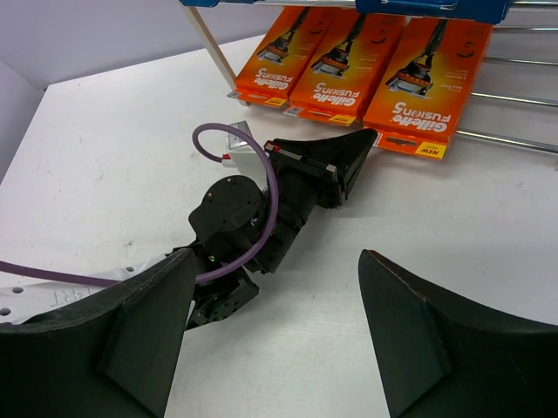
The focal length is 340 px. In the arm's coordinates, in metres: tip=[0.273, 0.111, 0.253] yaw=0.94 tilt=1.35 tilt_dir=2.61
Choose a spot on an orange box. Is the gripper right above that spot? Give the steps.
Orange box: pixel (417, 104)
Where the gripper would land: (361, 325)
Gap right in the image ≈ 0.096 m
Gap up in the image ≈ 0.232 m
Image right, in the arm's axes = (cos(yaw), sin(yaw)) = (cos(0.94), sin(0.94)) = (0.590, 0.808)
Image up, in the arm's axes = (-sin(yaw), cos(yaw)) = (-0.808, 0.590)
Move = gap right · image right + gap up · image up = 0.096 · (0.590, 0.808) + 0.232 · (-0.808, 0.590) = (-0.131, 0.214) m
Goal = tip + move = (0.273, 0.111) + (-0.131, 0.214) = (0.142, 0.325) m
Distance to move = √((-0.131)² + 0.214²) = 0.251 m
Lined up (within 0.02 m)? 0.251 ≥ 0.02, so no
